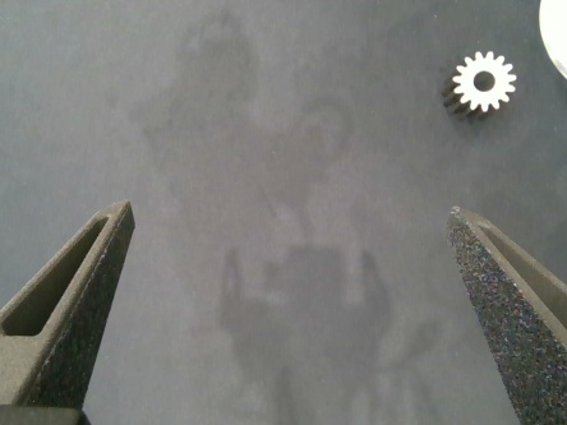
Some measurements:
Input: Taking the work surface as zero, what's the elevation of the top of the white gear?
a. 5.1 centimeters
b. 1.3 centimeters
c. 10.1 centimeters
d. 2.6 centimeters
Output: d.
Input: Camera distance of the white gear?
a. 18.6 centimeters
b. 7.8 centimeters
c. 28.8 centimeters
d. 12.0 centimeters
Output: c.
